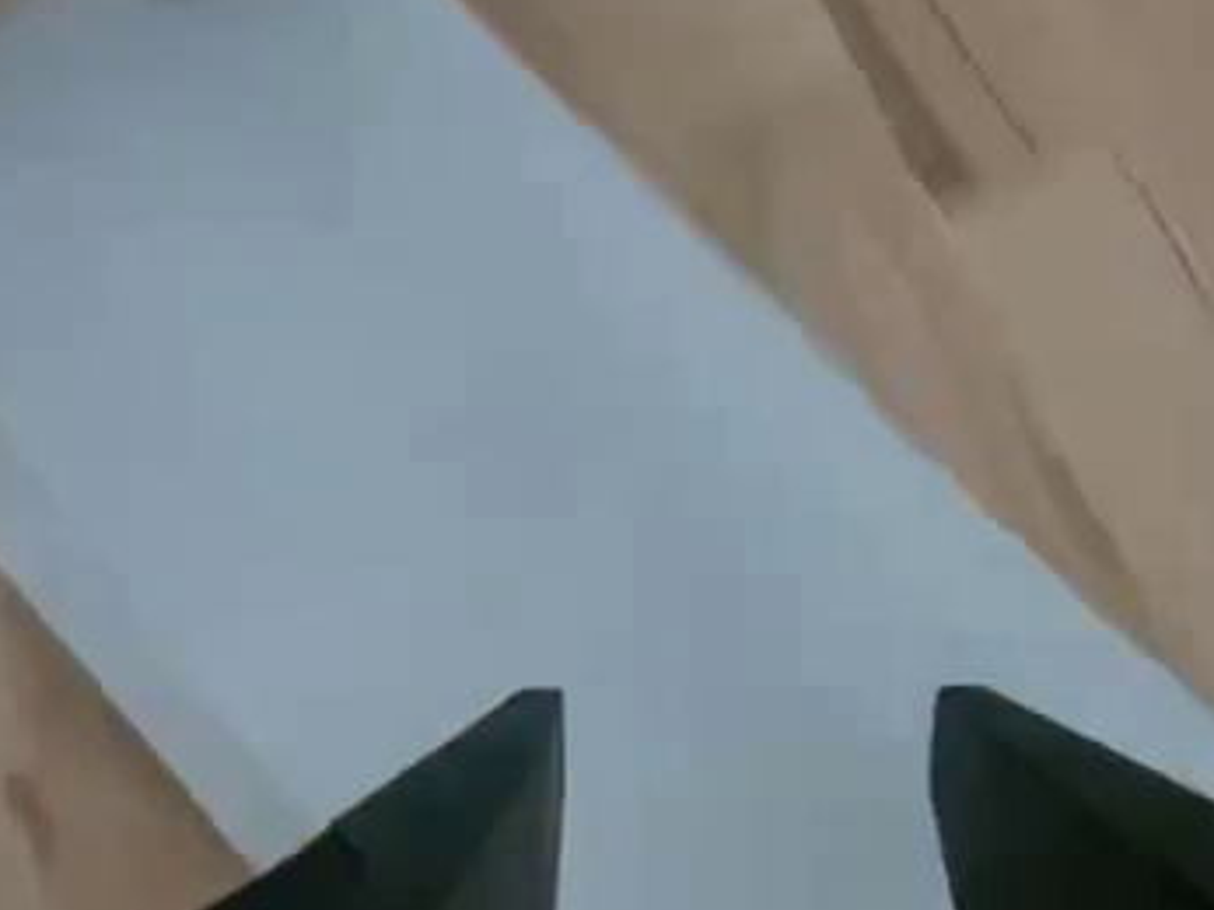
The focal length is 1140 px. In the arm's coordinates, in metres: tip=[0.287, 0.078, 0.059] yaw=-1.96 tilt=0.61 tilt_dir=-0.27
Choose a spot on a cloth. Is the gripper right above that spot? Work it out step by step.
Cloth: pixel (561, 568)
Going straight down, the gripper lands at: (747, 767)
Error right in the image ≈ -0.029 m
Error up in the image ≈ 0.031 m
Image right, in the arm's axes = (cos(yaw), sin(yaw)) = (cos(-1.96), sin(-1.96)) = (-0.379, -0.925)
Image up, in the arm's axes = (-sin(yaw), cos(yaw)) = (0.925, -0.379)
Move = error right × image right + error up × image up = -0.029 × (-0.379, -0.925) + 0.031 × (0.925, -0.379) = (0.040, 0.015) m
Goal = tip + move = (0.287, 0.078) + (0.040, 0.015) = (0.327, 0.093) m
Distance to move = √(0.040² + 0.015²) = 0.043 m
Lined up (within 0.02 m)? 0.043 ≥ 0.02, so no
